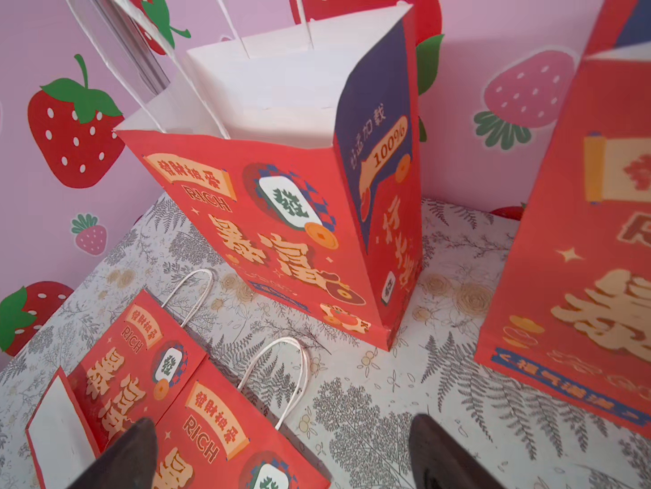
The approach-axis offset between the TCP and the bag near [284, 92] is 9.2 inches.
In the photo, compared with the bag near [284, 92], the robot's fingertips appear lower.
